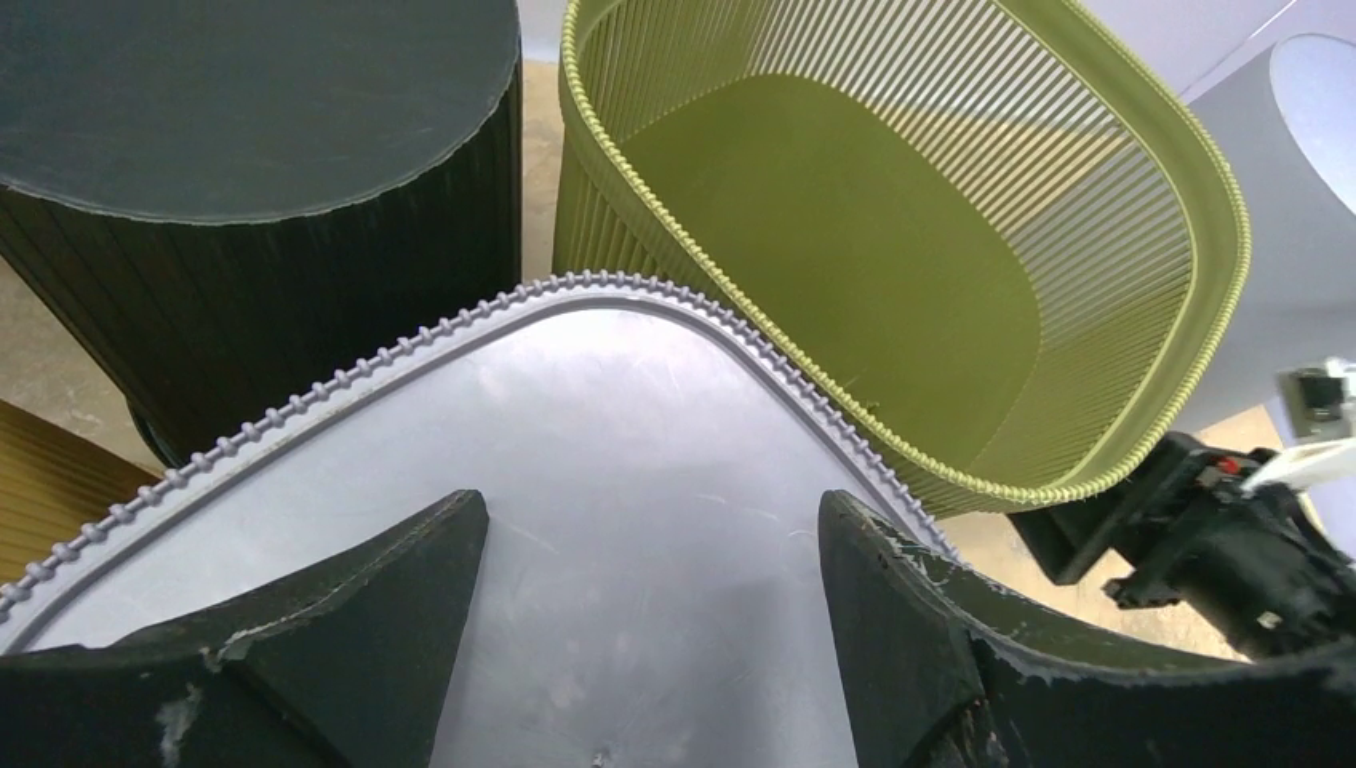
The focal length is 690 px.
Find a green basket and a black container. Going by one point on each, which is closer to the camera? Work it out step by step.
Green basket: pixel (915, 172), depth ≈ 40.0 cm
Black container: pixel (261, 175), depth ≈ 19.4 cm
Depths: 19.4 < 40.0
Closer to the camera: black container
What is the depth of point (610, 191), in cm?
20.8
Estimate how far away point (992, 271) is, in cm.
39.3
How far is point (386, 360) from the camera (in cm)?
15.7
